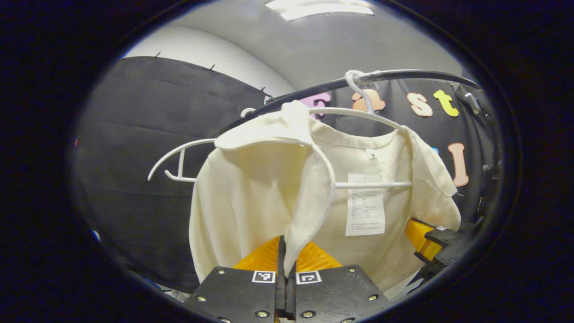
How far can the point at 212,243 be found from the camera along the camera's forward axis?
11.7 cm

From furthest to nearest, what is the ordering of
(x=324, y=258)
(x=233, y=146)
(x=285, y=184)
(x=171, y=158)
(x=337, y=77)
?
1. (x=337, y=77)
2. (x=171, y=158)
3. (x=285, y=184)
4. (x=233, y=146)
5. (x=324, y=258)

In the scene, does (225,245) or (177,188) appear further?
(177,188)

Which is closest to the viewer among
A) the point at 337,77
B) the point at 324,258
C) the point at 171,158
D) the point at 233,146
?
the point at 324,258

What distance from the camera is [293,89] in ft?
6.881

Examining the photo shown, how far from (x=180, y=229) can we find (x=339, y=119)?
1253mm

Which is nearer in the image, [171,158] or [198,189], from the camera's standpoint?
[198,189]

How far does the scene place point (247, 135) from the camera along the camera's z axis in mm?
122

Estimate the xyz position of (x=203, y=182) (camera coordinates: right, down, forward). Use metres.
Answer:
(-0.082, 0.022, 0.124)

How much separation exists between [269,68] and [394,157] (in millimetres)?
2139

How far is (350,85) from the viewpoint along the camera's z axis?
0.159 metres

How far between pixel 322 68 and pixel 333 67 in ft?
0.550

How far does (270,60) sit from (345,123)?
65.62 inches

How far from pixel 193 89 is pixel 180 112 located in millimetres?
214

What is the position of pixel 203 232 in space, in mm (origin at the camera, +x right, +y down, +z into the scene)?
(-90, 85, 120)

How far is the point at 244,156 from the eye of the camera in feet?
0.435

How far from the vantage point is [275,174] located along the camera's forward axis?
0.151 meters

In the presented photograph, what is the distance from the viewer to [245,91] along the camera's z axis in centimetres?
104.0

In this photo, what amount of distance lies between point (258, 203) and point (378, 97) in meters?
0.994

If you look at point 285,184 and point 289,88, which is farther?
point 289,88

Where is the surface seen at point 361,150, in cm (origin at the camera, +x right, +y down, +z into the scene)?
(11.1, -2.1, 19.1)

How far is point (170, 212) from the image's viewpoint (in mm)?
560

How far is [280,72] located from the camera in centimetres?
179.1
